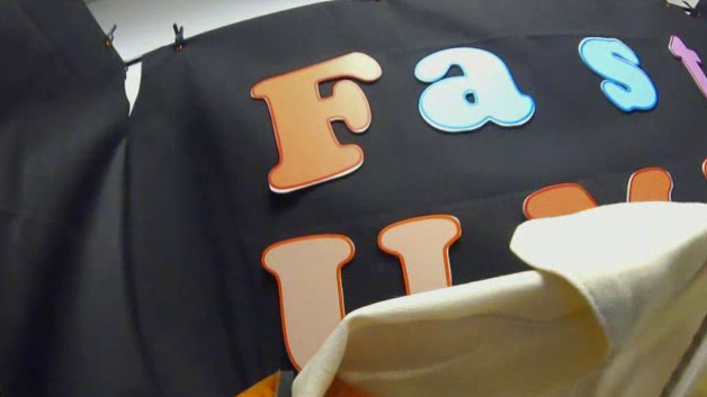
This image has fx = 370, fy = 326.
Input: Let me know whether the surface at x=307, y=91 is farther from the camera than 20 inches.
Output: yes
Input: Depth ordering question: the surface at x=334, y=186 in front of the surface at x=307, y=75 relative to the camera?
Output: yes
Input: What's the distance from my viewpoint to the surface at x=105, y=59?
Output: approximately 27.7 inches
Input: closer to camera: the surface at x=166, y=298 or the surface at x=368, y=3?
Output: the surface at x=166, y=298
